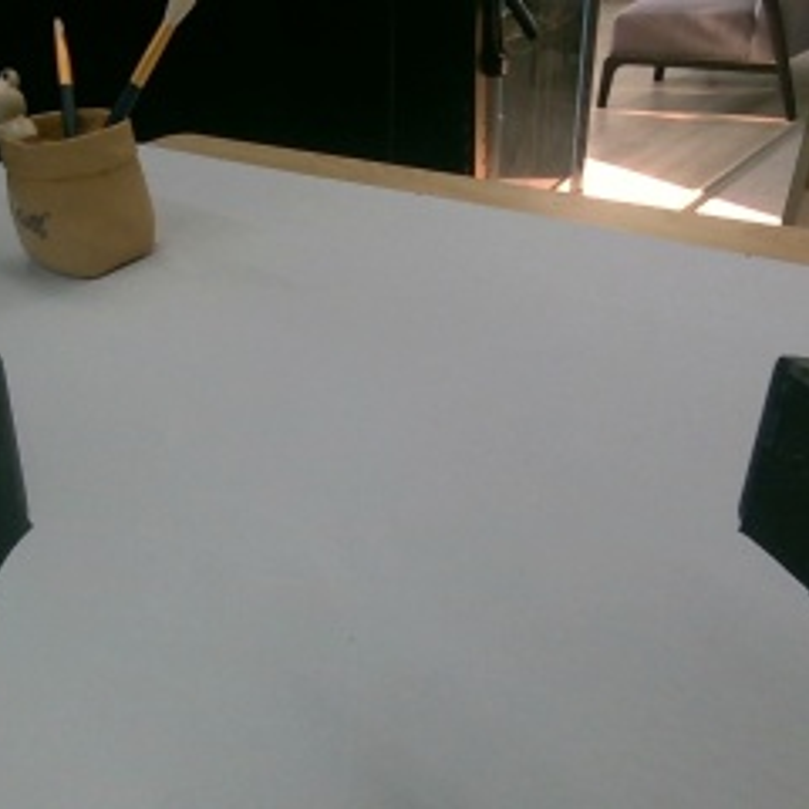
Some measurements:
Is the cup less than 16 cm wide from edge to edge? True or false?

true

Would the cup need to be nudged right or left to be horizontally centred in the image?

right

